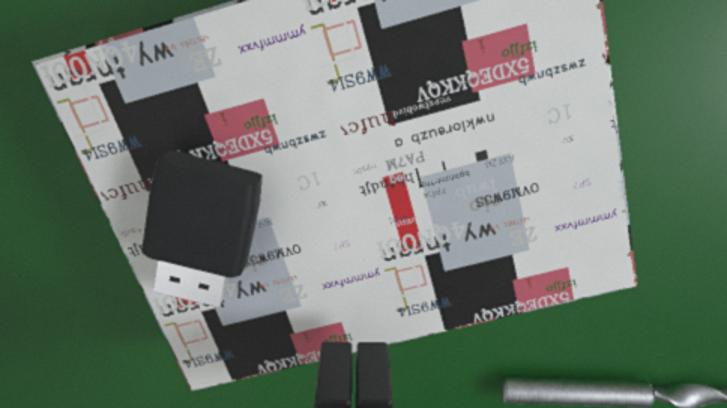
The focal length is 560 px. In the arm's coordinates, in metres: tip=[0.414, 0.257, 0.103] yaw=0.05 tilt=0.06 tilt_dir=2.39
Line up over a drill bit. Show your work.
Drill bit: at (646, 393)
Where the gripper would land: (356, 338)
Offset right in the image ≈ 0.083 m
Offset up in the image ≈ -0.028 m
Image right, in the arm's axes = (cos(yaw), sin(yaw)) = (cos(0.05), sin(0.05)) = (0.999, 0.050)
Image up, in the arm's axes = (-sin(yaw), cos(yaw)) = (-0.050, 0.999)
Move = offset right * image right + offset up * image up = 0.083 * (0.999, 0.050) + (-0.028) * (-0.050, 0.999) = (0.084, -0.024) m
New position = tip + move = (0.414, 0.257) + (0.084, -0.024) = (0.498, 0.233) m
Length of the move = sqrt(0.084^2 + (-0.024)^2) = 0.087 m
Already lined up (within 0.02 m)? 0.087 >= 0.02, so no
